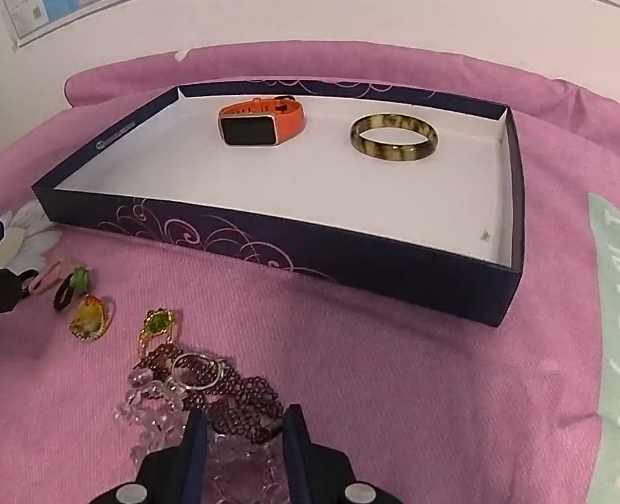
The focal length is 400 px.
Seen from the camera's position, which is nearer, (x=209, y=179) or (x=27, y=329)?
(x=27, y=329)

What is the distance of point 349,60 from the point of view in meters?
0.361

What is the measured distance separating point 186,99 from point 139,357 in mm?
289

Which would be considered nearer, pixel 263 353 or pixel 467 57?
pixel 263 353

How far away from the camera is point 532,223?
20.0 cm

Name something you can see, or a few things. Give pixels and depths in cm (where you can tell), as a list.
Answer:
- yellow ring (88,317)
- gold green-stone ring (157,325)
- mottled bangle (393,136)
- dark blue tray (305,258): 17.0 cm
- orange watch (263,123): 27.0 cm
- green ring (75,282)

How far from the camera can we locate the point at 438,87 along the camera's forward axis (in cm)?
33.3

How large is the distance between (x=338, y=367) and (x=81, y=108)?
536 millimetres

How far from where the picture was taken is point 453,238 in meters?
0.191

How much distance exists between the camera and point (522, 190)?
170mm

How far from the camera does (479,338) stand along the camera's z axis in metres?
0.146

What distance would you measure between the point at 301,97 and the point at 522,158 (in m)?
0.179

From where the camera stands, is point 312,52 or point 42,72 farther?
point 42,72

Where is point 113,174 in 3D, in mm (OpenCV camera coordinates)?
(-151, -66, 281)

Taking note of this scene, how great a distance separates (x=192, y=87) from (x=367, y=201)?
0.761 feet

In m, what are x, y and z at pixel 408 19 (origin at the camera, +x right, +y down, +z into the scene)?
(0.103, -0.226, 0.328)

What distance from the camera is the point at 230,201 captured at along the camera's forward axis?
231mm

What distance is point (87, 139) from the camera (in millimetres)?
357
